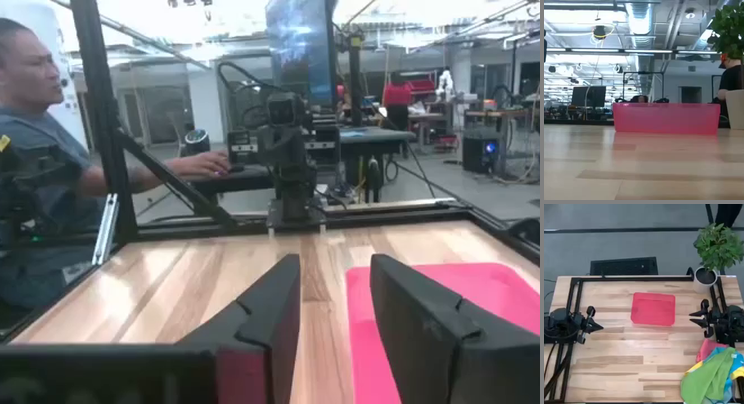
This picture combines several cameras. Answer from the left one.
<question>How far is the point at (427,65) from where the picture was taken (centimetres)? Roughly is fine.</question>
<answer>485 cm</answer>
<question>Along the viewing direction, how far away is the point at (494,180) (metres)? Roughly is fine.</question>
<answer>4.45 m</answer>
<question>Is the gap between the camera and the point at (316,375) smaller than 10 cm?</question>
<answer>no</answer>
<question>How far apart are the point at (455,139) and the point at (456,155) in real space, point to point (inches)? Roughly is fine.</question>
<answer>11 in</answer>
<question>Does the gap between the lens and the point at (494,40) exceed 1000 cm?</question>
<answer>no</answer>
